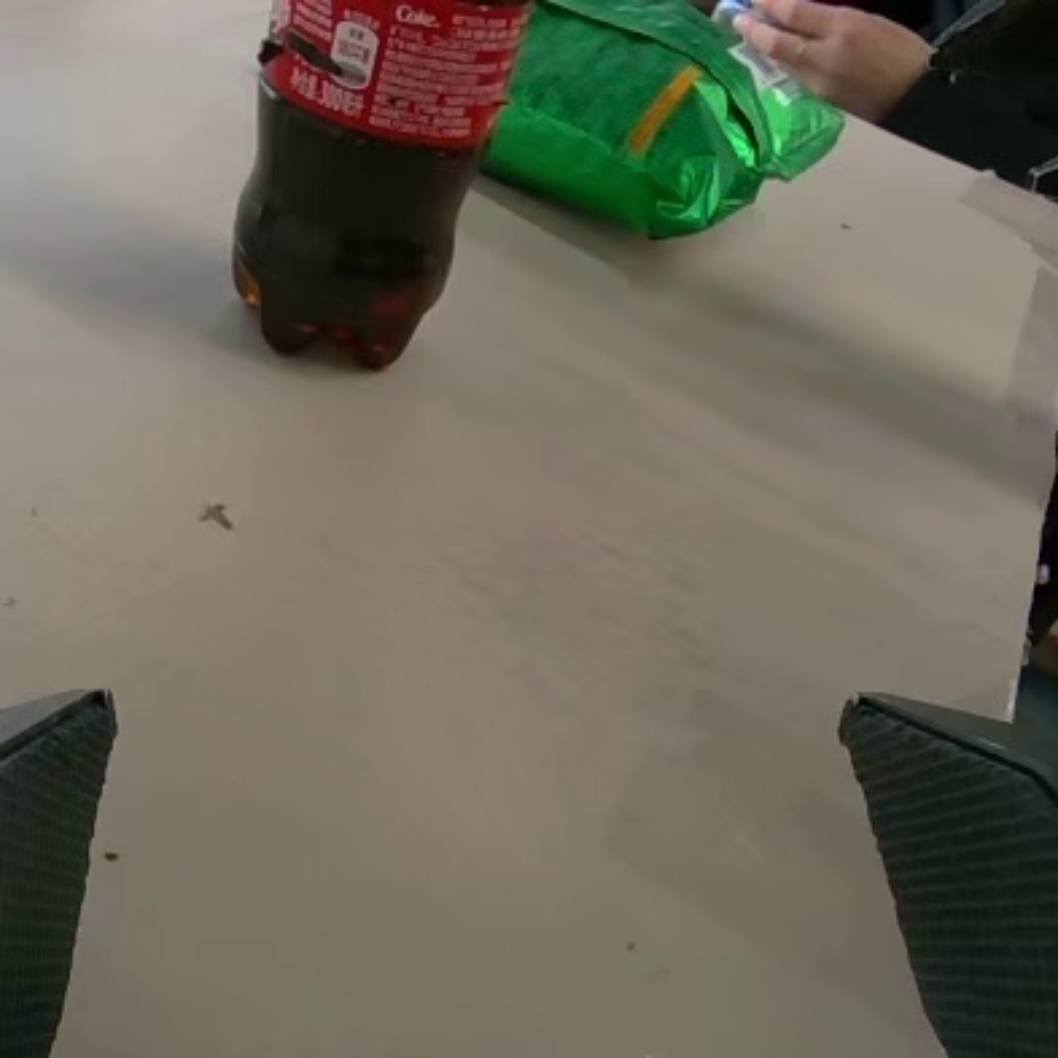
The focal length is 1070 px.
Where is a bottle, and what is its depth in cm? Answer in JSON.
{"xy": [383, 92], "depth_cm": 22.7}
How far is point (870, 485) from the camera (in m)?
0.31
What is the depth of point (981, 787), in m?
0.08
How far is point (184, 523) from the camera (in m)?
0.22
